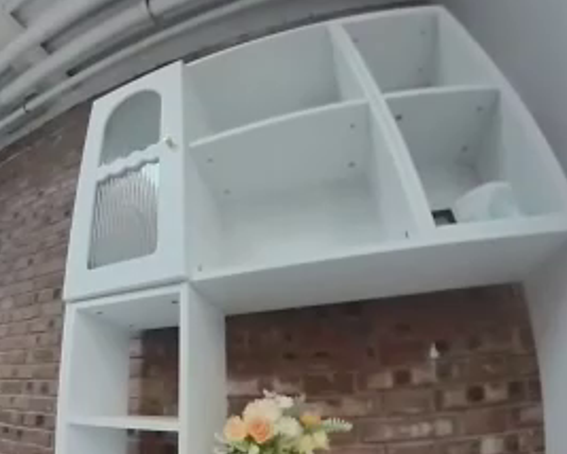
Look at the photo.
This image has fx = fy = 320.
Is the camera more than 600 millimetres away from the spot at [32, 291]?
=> yep
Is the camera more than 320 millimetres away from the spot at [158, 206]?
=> yep
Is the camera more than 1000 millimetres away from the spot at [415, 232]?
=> nope
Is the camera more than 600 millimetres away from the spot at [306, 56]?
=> yep
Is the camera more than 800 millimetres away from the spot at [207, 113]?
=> yep
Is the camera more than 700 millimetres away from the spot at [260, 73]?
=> yep
